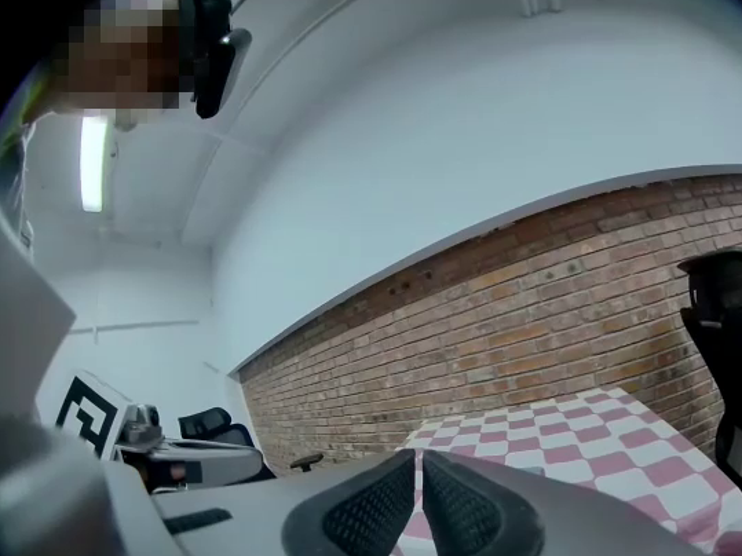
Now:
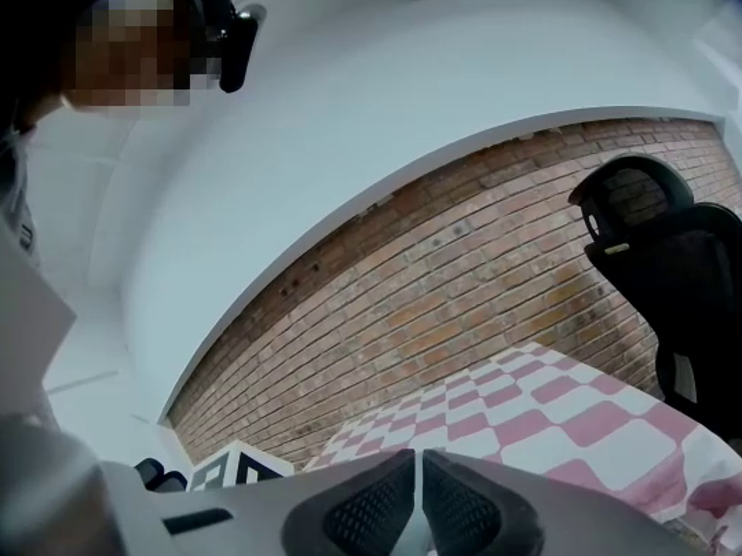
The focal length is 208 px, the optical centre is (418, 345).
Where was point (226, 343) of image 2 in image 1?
[322, 323]
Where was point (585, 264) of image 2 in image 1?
[678, 323]
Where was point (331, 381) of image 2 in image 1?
[420, 381]
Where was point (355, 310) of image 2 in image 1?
[460, 322]
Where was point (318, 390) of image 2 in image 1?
[405, 385]
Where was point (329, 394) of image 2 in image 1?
[415, 392]
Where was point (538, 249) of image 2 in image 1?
[640, 301]
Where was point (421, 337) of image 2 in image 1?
[518, 361]
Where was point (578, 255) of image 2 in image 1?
[673, 312]
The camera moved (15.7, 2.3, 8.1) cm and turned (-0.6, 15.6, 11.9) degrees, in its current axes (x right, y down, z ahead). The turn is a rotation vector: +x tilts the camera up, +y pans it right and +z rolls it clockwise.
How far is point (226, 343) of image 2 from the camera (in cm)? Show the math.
Same point in image 1: (322, 323)
Lens distortion: too large to triangulate
Depth by eye ≈ 90.7 cm
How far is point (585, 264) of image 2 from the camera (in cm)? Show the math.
Same point in image 1: (678, 323)
Lens distortion: too large to triangulate
Depth by eye ≈ 59.9 cm
